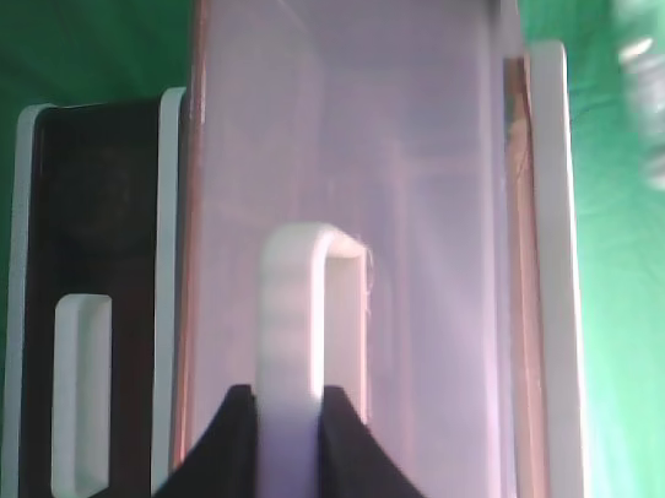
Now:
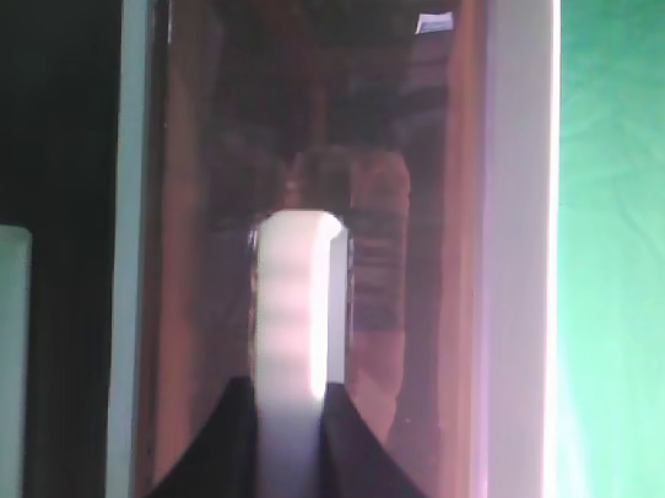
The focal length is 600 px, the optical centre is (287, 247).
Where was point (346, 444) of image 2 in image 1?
on the gripper
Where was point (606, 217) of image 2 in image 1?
[631, 273]
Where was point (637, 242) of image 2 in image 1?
[656, 290]
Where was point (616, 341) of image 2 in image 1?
[646, 367]
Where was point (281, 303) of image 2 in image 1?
moved
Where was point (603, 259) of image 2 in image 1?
[630, 304]
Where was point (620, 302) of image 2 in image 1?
[646, 337]
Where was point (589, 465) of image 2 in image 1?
[632, 465]
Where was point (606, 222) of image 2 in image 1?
[631, 276]
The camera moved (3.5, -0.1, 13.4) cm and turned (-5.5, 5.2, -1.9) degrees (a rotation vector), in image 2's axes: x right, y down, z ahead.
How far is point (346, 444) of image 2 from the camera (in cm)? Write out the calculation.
Same point in image 1: it moves with the camera, so can't triangulate
Estimated depth: about 9.1 cm
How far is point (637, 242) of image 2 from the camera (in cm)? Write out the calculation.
Same point in image 1: (656, 290)
Lens distortion: small
Without the rotation = (656, 290) rotated by (5.5, -5.2, 1.9) degrees = (583, 242)
Shift in x = 583 - 637 = -54 px
Pixels from centre = 583 - 287 = 296 px
Depth = (focal length * move right - pixels from centre * move ahead) / shift = (600 * 3.5 - 296 * 13.4) / (-54) = (2100 - 3966.4) / (-54) = -1866.4 / (-54) = 34.6 cm
